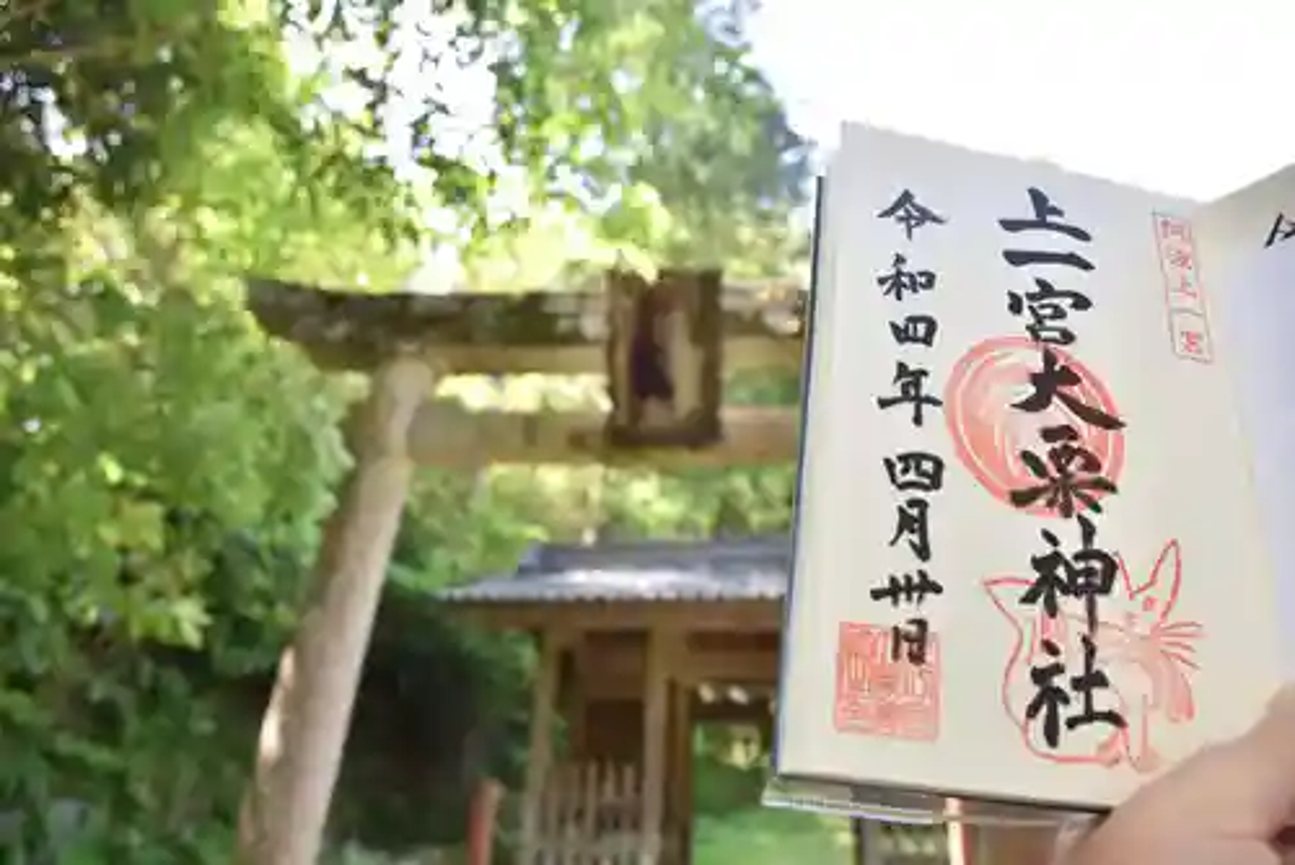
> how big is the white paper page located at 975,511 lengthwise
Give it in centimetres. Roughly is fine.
16 centimetres
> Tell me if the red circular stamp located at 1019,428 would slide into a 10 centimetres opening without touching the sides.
Yep
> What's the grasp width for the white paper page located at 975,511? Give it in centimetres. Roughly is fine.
11 centimetres
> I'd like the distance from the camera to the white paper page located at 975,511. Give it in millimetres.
543 millimetres
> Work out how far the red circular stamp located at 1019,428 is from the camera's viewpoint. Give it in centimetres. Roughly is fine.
55 centimetres
